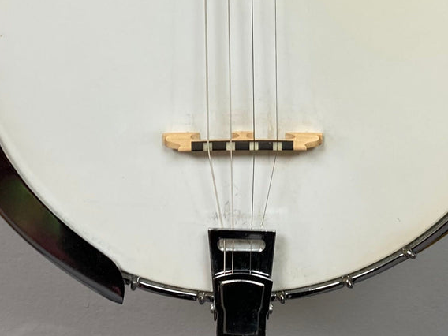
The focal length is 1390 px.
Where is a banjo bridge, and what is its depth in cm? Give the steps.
Pixel: (242, 142)
Endpoints: (162, 142), (322, 142)
Apparent size = 322 - 162 = 160 px
True size ≈ 8.0 cm
Depth = focal length * true size / apparent size = 1390 * 8.0 / 160 = 69.5 cm
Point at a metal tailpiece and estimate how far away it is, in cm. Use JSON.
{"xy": [241, 281], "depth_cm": 70.7}
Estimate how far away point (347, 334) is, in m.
0.907
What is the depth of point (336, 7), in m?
0.698
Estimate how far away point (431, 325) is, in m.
0.907
